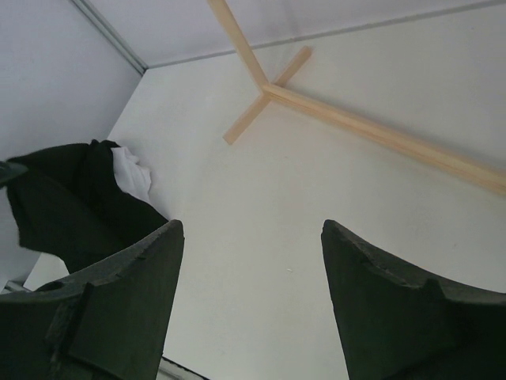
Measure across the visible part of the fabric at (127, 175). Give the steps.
Physical size ≈ 7.7 cm
Opposite edges: (114, 177), (150, 173)
Size in pixels = √((150 - 114)² + (177 - 173)²) = 36 px
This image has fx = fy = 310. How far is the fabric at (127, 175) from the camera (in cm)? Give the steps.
Distance from the camera = focal length × physical size / size in pixels = 310 × 7.7 / 36 = 66.3 cm
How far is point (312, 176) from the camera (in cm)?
53.0
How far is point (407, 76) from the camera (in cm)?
54.4
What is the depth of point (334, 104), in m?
0.585
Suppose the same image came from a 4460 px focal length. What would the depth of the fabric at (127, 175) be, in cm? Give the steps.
Distance from the camera = focal length × physical size / size in pixels = 4460 × 7.7 / 36 = 953.9 cm
